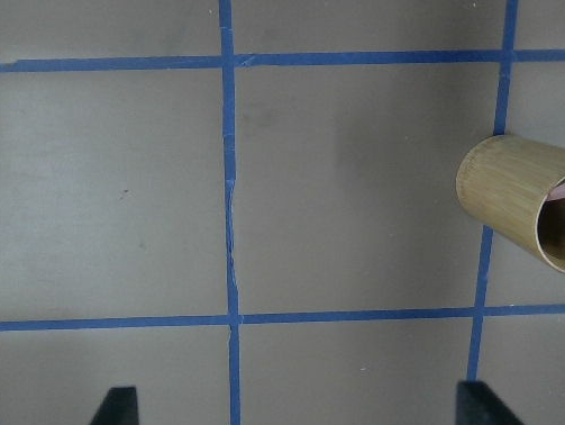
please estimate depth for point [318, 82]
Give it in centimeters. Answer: 45
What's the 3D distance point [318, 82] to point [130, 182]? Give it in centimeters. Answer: 19
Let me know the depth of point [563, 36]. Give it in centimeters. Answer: 45
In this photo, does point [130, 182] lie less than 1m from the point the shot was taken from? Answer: Yes
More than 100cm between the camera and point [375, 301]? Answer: No
